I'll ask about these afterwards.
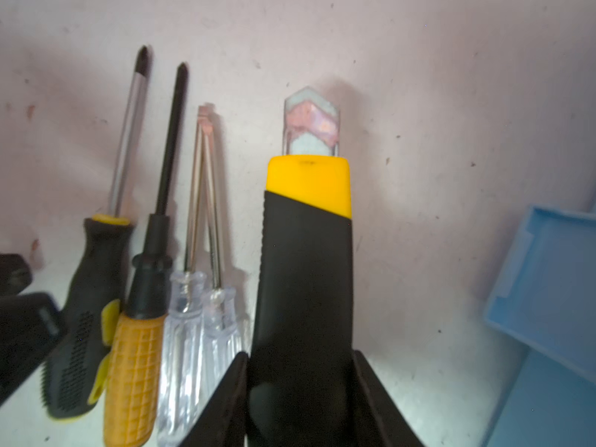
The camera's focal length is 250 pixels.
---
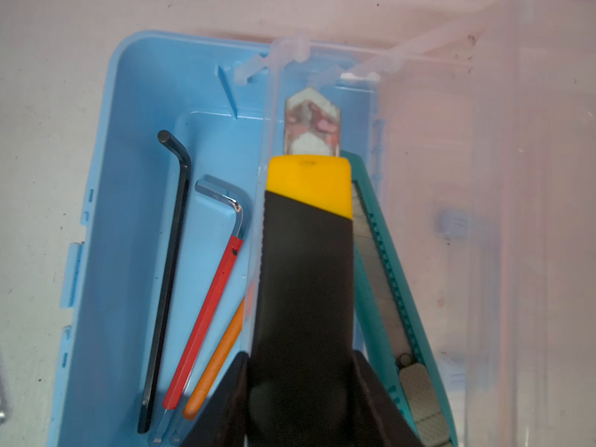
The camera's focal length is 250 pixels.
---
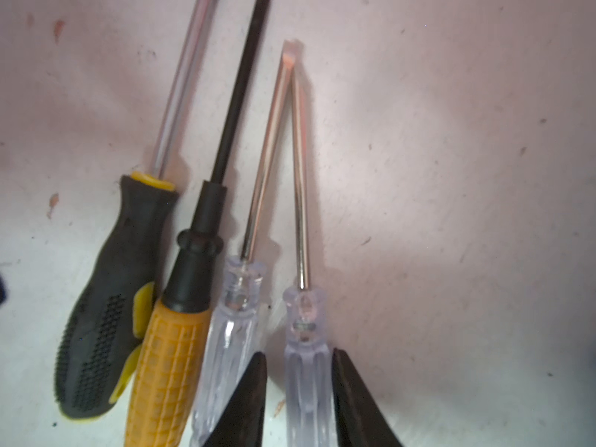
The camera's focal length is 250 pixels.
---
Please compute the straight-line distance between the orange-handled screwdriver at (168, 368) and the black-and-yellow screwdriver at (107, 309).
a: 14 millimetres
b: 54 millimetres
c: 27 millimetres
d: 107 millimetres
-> c: 27 millimetres
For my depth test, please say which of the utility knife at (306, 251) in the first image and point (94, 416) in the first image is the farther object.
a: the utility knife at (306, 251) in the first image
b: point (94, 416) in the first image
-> b: point (94, 416) in the first image
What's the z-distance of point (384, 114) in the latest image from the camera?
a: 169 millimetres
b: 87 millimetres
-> b: 87 millimetres
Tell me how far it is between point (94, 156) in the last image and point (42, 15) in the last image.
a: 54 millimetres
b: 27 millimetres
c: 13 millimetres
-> a: 54 millimetres
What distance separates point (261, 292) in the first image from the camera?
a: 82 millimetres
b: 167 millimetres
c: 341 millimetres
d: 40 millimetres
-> a: 82 millimetres
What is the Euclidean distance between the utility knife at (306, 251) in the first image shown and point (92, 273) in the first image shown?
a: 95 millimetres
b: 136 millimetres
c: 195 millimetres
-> a: 95 millimetres
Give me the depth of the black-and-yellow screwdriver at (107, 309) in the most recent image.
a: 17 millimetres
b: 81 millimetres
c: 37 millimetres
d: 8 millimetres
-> b: 81 millimetres
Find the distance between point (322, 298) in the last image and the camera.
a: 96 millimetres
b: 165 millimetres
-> a: 96 millimetres
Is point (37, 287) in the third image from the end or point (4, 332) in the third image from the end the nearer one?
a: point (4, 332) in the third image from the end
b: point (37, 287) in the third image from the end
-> a: point (4, 332) in the third image from the end
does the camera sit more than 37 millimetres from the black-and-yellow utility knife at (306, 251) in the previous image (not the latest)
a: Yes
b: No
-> a: Yes
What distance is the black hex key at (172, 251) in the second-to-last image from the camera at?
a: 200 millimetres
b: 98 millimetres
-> a: 200 millimetres
